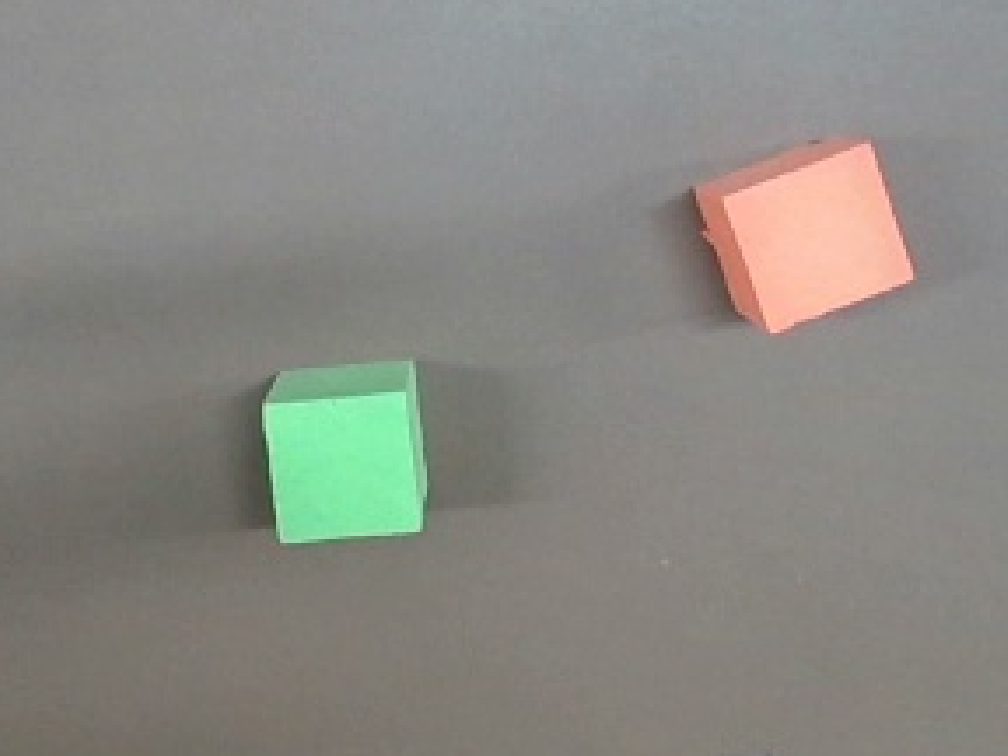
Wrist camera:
### What is the camera-frame offset (left/right, up/down, forward/back) of the orange block at (803, 229) relative to the green cube at (344, 432)? In inches, please.
right by 7.1 inches, up by 3.2 inches and back by 0.7 inches

### Quick check: is the green cube at (344, 432) too wide for fingers that open to 1 inch?
yes

